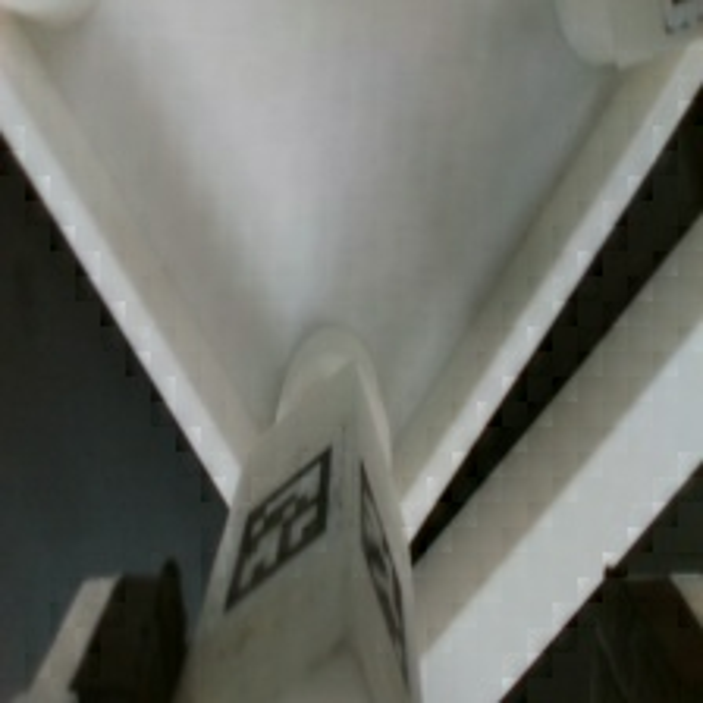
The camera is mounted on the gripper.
The real-world distance between the surface at <619, 73> and the surface at <425, 632> is approximately 4.4 inches.
In camera coordinates, the surface at <613, 236> has a depth of 6.4 inches.
The surface at <450, 180> lies at a distance from the surface at <371, 101> of about 1.1 inches.
From the look of it, the surface at <371, 101> is 6.0 inches from the camera.
